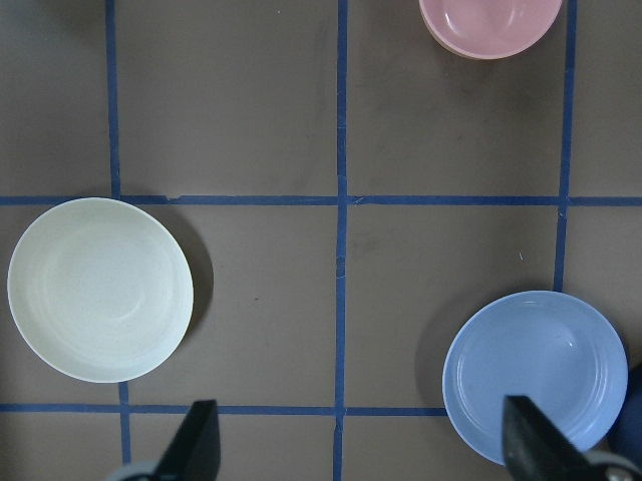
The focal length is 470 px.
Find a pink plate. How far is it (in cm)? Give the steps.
Position in the image: (475, 29)
Edge pixels: (428, 29), (547, 29)
Size in pixels = 547 - 428 = 119 px
Physical size: about 11.1 cm
Depth = focal length * physical size / size in pixels = 470 * 11.1 / 119 = 43.8 cm
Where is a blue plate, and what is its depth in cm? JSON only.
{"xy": [540, 345], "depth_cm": 51.5}
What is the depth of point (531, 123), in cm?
49.4
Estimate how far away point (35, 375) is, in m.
0.54
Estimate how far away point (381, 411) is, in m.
0.53
